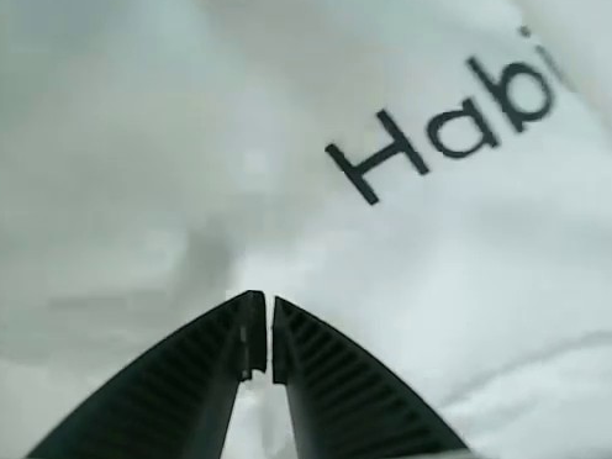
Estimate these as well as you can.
**nearer the camera? pixel [453, 421] or pixel [442, 165]
Tell me briefly.**
Pixel [442, 165] sits closer.

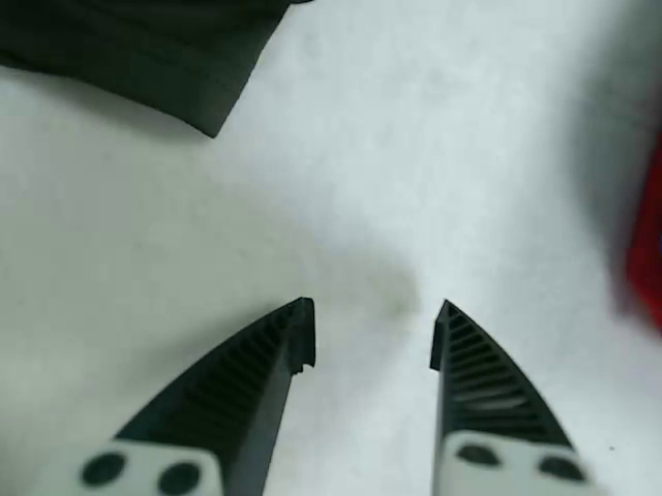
**nearer the camera? pixel [587, 109] or pixel [233, 386]
Tell me briefly.**
Pixel [233, 386] sits closer.

